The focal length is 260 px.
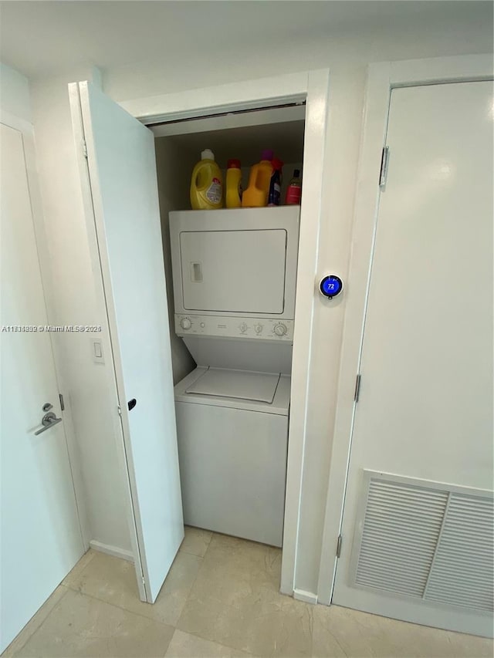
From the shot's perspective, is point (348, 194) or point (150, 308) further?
point (150, 308)

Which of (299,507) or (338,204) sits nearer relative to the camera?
(338,204)

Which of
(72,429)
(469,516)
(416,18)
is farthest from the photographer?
(72,429)

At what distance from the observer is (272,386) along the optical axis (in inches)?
66.4

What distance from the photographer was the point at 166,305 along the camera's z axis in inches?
55.1

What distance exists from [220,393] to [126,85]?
5.02ft

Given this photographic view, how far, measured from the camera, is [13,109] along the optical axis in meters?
1.13

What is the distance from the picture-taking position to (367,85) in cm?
89

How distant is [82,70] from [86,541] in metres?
2.54

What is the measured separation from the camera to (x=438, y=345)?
3.36ft

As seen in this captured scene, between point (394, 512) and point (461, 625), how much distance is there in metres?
0.72

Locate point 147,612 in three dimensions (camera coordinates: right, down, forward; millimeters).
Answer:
(-525, 1489, 1388)

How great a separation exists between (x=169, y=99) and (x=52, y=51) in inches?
18.1

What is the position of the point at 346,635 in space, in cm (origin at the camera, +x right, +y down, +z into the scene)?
(49, 151, 130)

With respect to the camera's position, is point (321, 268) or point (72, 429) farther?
point (72, 429)

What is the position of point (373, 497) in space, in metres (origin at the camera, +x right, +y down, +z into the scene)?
(0.59, 0.78, 1.22)

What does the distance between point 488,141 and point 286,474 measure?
158 cm

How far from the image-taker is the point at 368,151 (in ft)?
3.03

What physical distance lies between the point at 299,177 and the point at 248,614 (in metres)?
2.47

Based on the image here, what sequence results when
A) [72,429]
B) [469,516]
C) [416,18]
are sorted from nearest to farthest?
[416,18] < [469,516] < [72,429]

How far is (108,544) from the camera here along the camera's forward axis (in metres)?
1.69

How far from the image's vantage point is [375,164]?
0.93 meters

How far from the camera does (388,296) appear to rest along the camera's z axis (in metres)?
1.02
